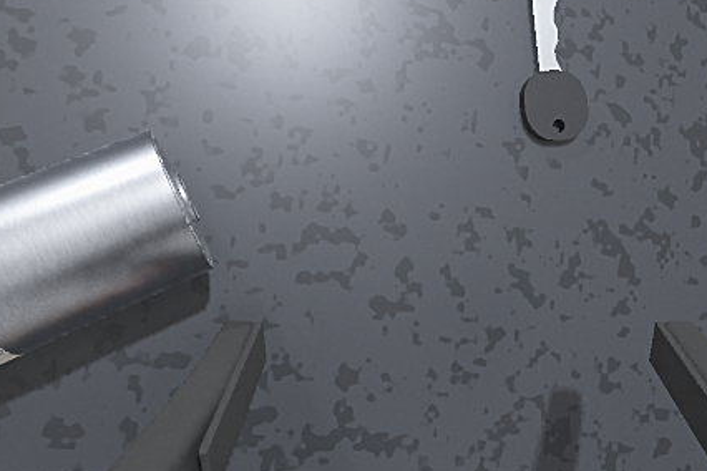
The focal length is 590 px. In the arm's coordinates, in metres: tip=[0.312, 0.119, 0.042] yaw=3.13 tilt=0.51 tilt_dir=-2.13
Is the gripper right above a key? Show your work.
Key: at (550, 82)
Where the gripper would land: (417, 321)
Gap right in the picture ≈ 0.039 m
Gap up in the picture ≈ 0.068 m
Picture right, in the arm's axes = (cos(yaw), sin(yaw)) = (cos(3.13), sin(3.13)) = (-1.000, 0.012)
Picture up, in the arm's axes = (-sin(yaw), cos(yaw)) = (-0.012, -1.000)
Move = gap right × picture right + gap up × picture up = 0.039 × (-1.000, 0.012) + 0.068 × (-0.012, -1.000) = (-0.040, -0.068) m
Target = tip + move = (0.312, 0.119) + (-0.040, -0.068) = (0.272, 0.051) m
Length of the move = √((-0.040)² + (-0.068)²) = 0.079 m
Lined up (within 0.02 m)? 0.079 ≥ 0.02, so no
